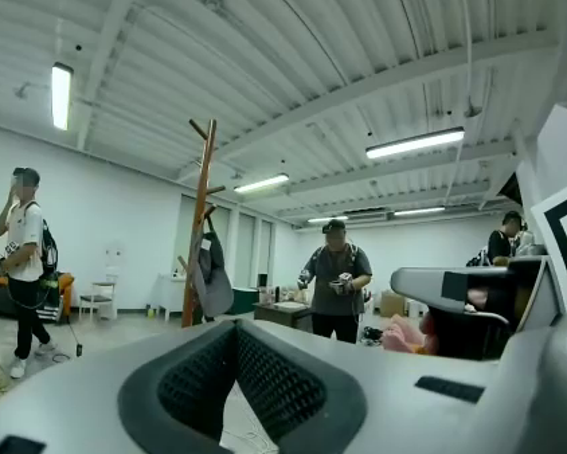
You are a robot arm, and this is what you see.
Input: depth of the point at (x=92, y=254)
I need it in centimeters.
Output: It's 317.5 cm away.
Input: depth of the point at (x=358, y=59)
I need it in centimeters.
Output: It's 199.2 cm away.
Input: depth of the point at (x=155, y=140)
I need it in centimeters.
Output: It's 331.1 cm away.
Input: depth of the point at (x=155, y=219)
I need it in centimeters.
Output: It's 451.6 cm away.
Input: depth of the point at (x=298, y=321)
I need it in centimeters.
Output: It's 273.4 cm away.
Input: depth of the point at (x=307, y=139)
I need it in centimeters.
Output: It's 359.9 cm away.
